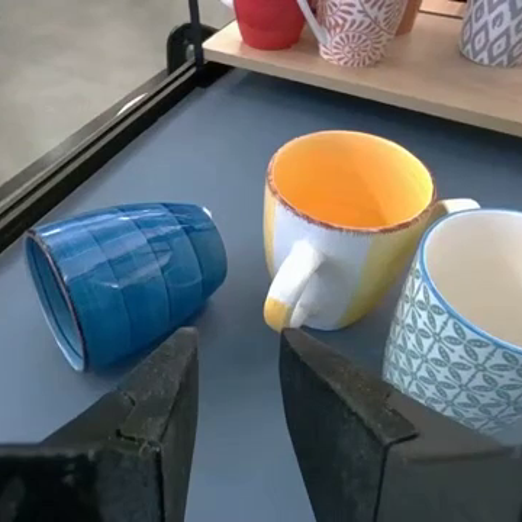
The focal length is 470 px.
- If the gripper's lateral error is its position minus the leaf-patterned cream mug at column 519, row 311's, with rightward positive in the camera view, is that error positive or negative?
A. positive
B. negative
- B
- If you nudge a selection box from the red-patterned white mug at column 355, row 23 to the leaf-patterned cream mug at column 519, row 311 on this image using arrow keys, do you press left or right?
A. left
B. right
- B
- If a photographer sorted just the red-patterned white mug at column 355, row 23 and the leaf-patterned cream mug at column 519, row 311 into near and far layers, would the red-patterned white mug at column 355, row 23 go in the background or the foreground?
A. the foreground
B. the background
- B
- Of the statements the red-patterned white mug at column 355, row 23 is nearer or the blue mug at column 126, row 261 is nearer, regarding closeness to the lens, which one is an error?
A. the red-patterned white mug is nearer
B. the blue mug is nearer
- A
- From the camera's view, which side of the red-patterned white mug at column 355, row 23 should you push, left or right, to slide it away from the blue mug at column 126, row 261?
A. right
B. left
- B
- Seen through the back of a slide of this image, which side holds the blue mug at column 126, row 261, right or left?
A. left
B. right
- B
